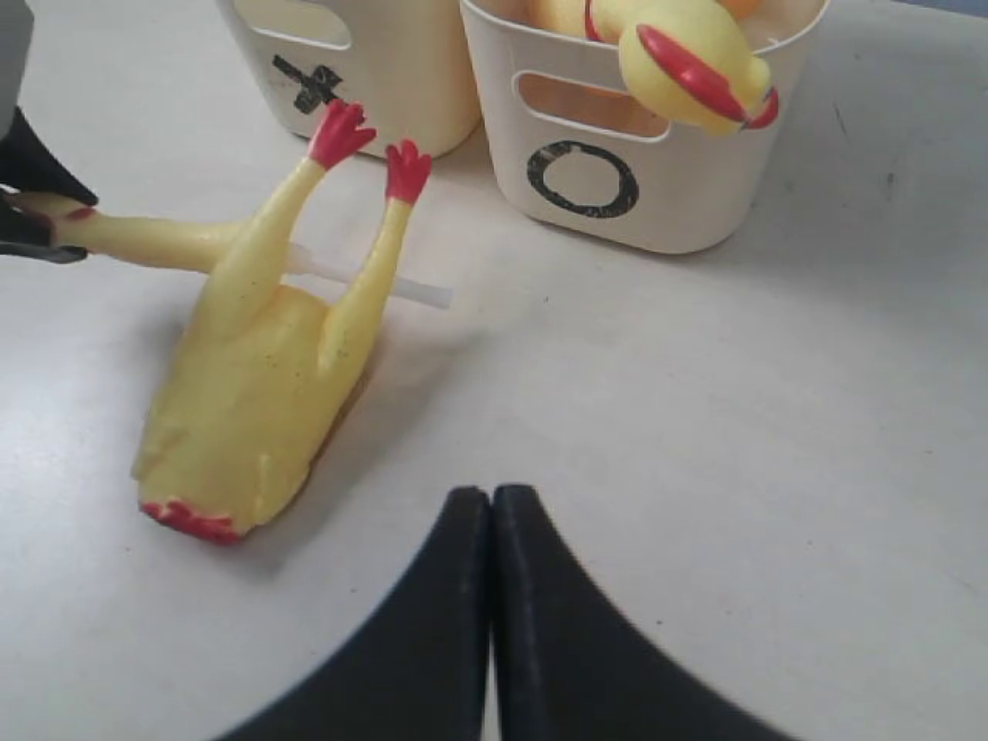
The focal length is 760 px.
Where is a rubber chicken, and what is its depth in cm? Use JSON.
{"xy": [269, 362], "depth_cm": 34.0}
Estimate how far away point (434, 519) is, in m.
0.371
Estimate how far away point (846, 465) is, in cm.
36.5
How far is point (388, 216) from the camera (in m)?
0.377
